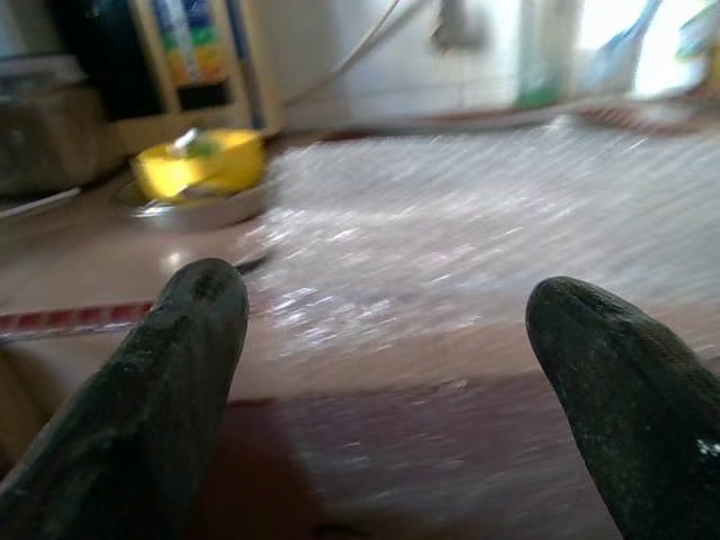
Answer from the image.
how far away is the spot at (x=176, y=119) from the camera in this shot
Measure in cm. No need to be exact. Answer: 61 centimetres
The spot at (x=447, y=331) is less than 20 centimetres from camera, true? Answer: no
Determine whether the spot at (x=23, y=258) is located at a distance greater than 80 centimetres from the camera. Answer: no
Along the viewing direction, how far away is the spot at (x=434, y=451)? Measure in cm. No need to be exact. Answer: 34 centimetres
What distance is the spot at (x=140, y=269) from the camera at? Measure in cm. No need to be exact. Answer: 35 centimetres
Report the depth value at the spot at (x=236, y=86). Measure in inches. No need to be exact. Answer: 23 inches
